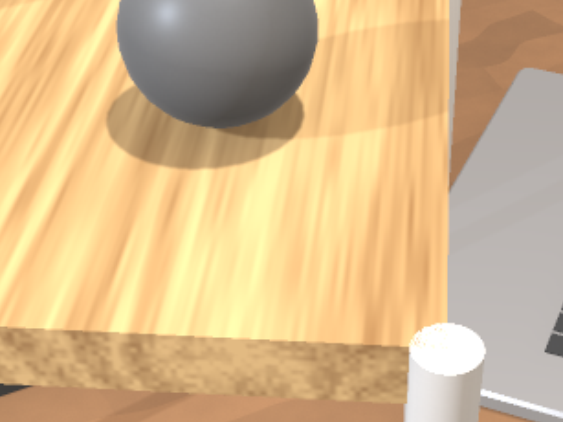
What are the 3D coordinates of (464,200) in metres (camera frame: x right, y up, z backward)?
(0.119, 0.006, -0.790)

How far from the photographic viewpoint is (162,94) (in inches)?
10.03

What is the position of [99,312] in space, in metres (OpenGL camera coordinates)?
(-0.032, -0.018, -0.224)

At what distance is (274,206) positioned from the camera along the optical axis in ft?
0.816

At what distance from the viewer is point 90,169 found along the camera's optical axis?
26.1 centimetres

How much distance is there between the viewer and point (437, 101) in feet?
0.918

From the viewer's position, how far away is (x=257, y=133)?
10.66 inches

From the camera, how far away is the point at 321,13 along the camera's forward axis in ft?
1.035

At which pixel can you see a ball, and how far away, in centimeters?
(217, 26), 24.4 centimeters

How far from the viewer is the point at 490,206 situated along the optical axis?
0.784 meters

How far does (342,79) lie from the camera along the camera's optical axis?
11.36 inches
